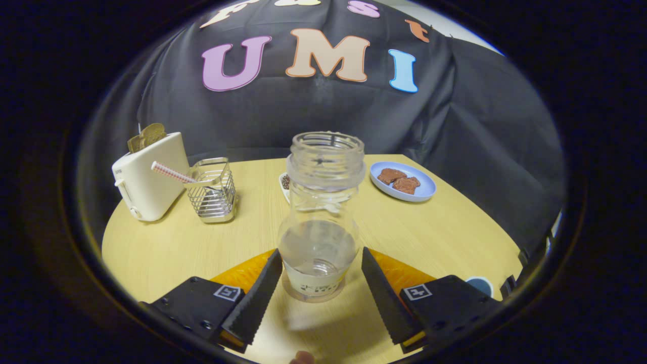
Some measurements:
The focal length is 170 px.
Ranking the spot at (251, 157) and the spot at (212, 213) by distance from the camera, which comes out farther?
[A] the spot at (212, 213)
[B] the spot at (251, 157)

[B]

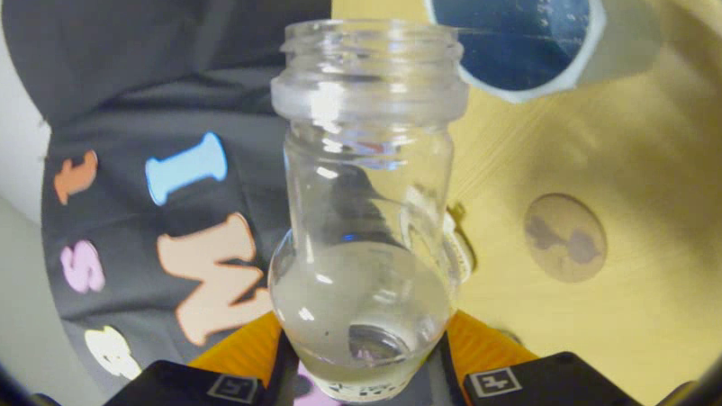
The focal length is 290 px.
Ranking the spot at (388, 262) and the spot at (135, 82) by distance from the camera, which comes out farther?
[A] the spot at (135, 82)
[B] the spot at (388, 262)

[A]

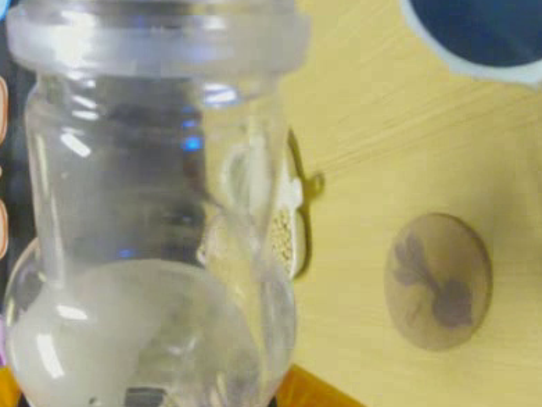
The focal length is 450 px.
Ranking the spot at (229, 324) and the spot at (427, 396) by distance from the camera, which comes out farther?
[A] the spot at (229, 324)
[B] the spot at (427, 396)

[B]

